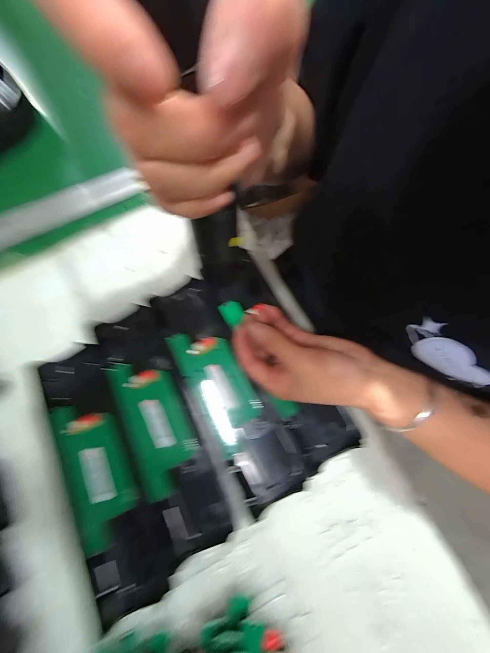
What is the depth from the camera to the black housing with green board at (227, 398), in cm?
25.1
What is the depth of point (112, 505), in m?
0.223
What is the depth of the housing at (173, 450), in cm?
24.3
